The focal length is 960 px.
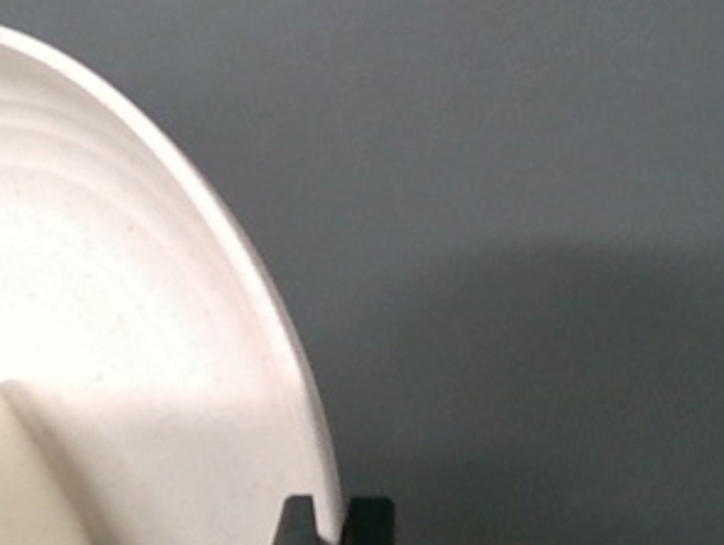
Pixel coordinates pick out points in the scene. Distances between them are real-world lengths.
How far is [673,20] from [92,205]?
0.226m

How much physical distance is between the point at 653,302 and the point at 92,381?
21.8cm

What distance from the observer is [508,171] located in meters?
0.352

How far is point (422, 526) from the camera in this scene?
381 millimetres

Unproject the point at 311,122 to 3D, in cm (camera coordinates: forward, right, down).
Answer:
(37.8, -2.0, -6.0)

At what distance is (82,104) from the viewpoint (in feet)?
0.583

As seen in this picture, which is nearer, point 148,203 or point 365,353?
point 148,203

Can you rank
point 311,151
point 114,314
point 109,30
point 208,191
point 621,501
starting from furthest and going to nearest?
point 109,30
point 311,151
point 621,501
point 114,314
point 208,191

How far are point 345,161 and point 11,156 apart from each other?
0.199m

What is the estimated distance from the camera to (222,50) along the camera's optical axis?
0.389m

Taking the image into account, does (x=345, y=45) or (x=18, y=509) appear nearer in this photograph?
(x=18, y=509)

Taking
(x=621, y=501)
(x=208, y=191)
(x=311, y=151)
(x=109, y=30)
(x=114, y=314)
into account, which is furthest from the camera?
(x=109, y=30)

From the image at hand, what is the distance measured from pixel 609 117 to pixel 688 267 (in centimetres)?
6.0

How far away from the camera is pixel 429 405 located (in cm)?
37.4

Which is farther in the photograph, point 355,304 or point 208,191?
point 355,304

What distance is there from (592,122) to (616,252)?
0.048 metres

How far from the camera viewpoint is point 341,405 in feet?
1.270

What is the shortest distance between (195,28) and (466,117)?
122mm

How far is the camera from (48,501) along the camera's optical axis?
17.8cm

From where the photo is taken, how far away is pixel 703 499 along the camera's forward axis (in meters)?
0.342

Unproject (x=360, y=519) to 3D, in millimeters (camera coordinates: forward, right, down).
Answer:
(153, 0, 39)

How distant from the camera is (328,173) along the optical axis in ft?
1.241

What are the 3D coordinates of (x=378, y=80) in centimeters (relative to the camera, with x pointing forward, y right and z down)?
(36.6, 0.6, -7.4)
